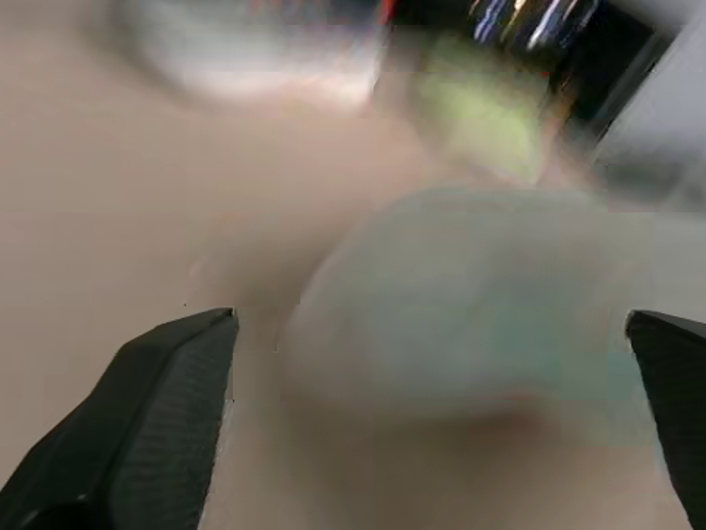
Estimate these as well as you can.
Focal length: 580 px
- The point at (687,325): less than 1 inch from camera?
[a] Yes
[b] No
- b
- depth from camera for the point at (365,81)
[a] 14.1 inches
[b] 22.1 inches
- b
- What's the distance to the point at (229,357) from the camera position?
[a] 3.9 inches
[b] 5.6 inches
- a
